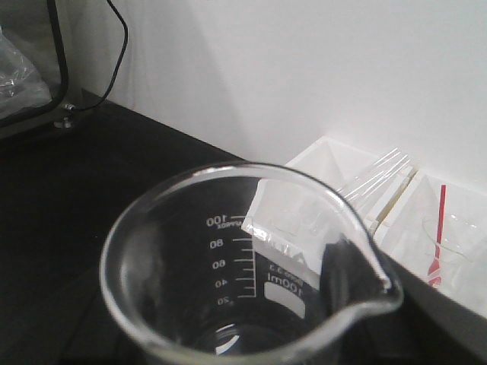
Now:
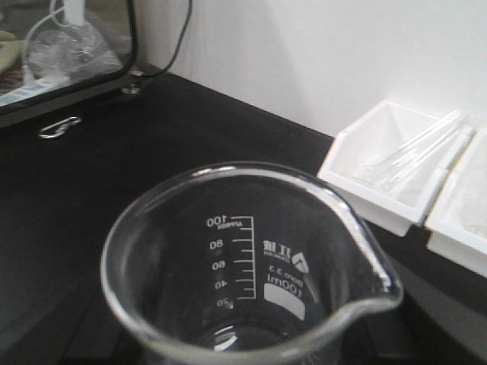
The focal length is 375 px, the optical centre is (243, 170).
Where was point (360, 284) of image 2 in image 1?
on the gripper
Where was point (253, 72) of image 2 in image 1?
[193, 103]
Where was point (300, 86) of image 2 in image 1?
[240, 119]
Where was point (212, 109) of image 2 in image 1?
[153, 141]
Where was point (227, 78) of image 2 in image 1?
[168, 109]
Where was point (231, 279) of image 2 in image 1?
moved
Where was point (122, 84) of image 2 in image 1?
[53, 118]
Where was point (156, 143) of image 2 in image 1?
[81, 183]
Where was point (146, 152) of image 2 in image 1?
[67, 195]
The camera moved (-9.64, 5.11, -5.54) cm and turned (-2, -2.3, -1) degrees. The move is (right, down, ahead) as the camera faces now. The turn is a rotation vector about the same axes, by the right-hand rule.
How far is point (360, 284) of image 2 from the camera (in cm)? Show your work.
Match in image 1: it moves with the camera, so can't triangulate
Estimated depth ~ 9.1 cm
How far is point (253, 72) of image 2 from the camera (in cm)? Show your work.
Match in image 1: (193, 103)
Lens distortion: small
Without the rotation = (193, 103) rotated by (2, 2.3, 1) degrees = (209, 89)
Disparity in x = 209 - 253 = -44 px
Pixels from centre = 209 - 243 = -34 px
Depth = (focal length * move right - pixels from centre * move ahead) / disparity = (375 * (-9.64) - (-34) * (-5.54)) / (-44) = (-3615 - 188.36) / (-44) = -3803.36 / (-44) = 86.4 cm
